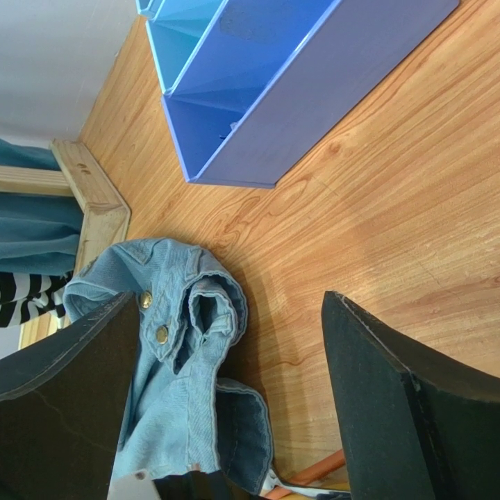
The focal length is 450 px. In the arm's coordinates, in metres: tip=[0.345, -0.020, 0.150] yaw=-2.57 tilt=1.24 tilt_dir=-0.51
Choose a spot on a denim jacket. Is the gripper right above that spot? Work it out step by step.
Denim jacket: pixel (197, 424)
Spot straight below the gripper: (446, 296)
Error right in the picture ≈ -0.164 m
Error up in the picture ≈ -0.092 m
Picture right, in the arm's axes = (cos(yaw), sin(yaw)) = (cos(-2.57), sin(-2.57)) = (-0.841, -0.541)
Picture up, in the arm's axes = (-sin(yaw), cos(yaw)) = (0.541, -0.841)
Move = error right × picture right + error up × picture up = -0.164 × (-0.841, -0.541) + (-0.092) × (0.541, -0.841) = (0.088, 0.166) m
Goal = tip + move = (0.345, -0.020) + (0.088, 0.166) = (0.433, 0.146) m
Distance to move = √(0.088² + 0.166²) = 0.188 m
Lined up (within 0.02 m)? 0.188 ≥ 0.02, so no
